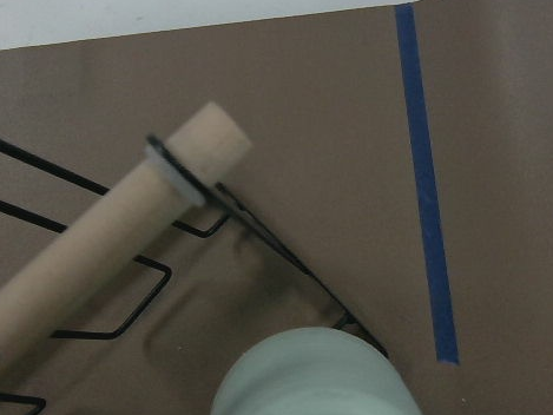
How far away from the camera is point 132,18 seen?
1.490ft

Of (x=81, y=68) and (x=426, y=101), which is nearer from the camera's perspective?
(x=426, y=101)

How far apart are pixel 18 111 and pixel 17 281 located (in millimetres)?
249

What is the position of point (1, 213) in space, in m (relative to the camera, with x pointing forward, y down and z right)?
(0.313, 0.004, -0.155)

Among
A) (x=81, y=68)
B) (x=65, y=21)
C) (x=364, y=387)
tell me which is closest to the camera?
(x=364, y=387)

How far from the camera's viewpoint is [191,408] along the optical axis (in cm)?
27.4

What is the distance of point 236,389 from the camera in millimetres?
168

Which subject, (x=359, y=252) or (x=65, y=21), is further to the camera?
(x=65, y=21)

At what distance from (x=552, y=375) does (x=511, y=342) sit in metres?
0.023

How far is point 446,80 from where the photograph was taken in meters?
0.293

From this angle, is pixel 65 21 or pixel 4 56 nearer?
pixel 4 56

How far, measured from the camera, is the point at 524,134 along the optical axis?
0.923 feet

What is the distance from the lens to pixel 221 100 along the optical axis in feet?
1.017

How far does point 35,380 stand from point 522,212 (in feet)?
0.863

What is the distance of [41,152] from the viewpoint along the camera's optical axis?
0.318 meters

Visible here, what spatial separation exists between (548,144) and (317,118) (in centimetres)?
12.0

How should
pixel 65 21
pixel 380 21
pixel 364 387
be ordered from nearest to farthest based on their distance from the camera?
pixel 364 387, pixel 380 21, pixel 65 21

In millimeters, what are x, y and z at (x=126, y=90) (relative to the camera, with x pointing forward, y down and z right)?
(319, -69, -87)

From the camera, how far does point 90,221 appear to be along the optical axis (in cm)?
11.1

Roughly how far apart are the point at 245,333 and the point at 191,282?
39 mm

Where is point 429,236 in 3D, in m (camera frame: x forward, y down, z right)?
(0.278, 0.015, 0.078)

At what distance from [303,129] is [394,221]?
0.230 feet

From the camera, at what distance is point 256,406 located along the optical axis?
0.142m
